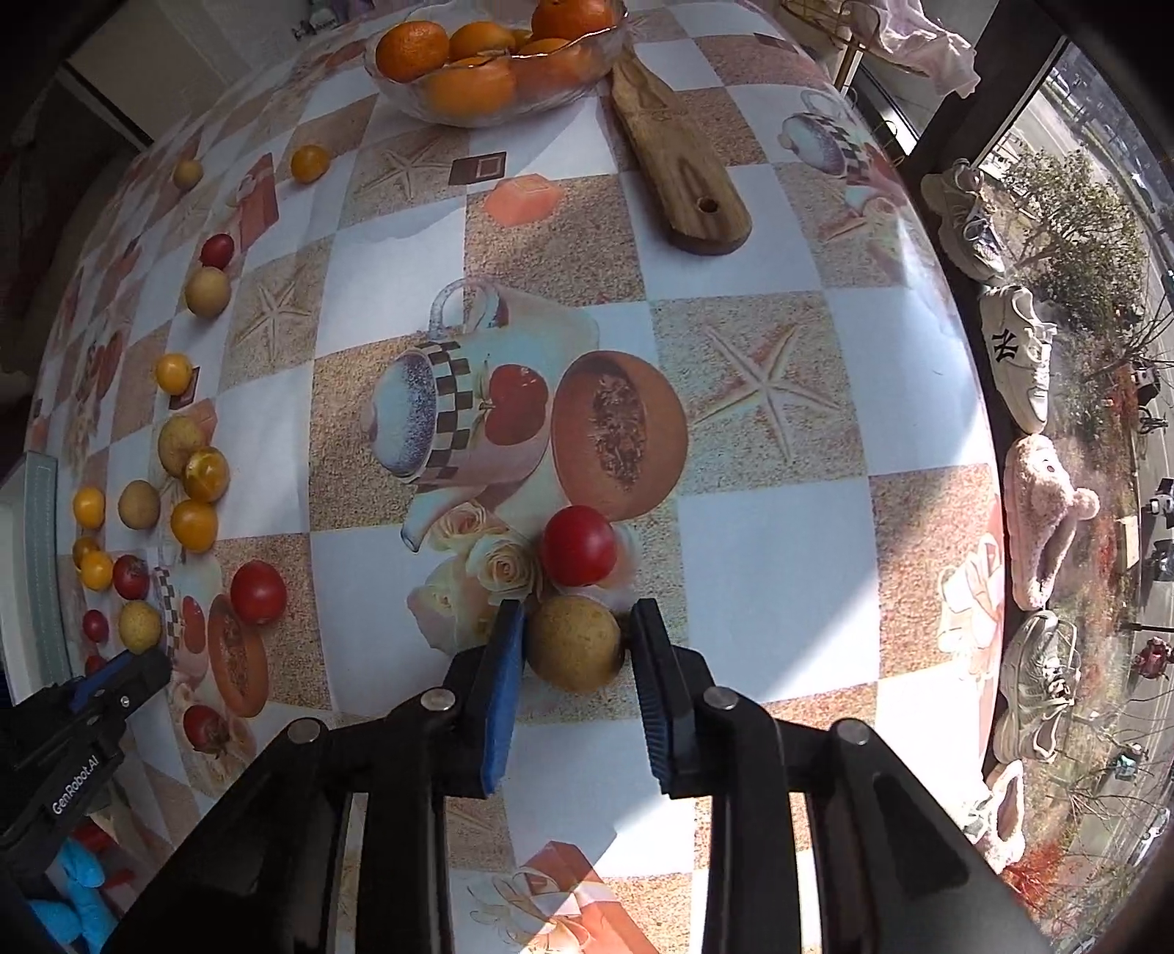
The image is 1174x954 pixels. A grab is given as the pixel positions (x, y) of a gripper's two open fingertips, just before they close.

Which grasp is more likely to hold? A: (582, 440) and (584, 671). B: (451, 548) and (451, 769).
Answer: A

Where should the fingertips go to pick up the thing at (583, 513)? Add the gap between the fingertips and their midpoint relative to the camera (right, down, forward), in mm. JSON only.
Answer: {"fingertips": [[509, 556], [654, 557]], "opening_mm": 42, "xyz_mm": [1, 16, 129]}

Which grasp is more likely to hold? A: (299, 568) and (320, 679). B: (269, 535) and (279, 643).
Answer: B

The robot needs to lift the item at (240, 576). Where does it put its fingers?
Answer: [[266, 530], [281, 649]]

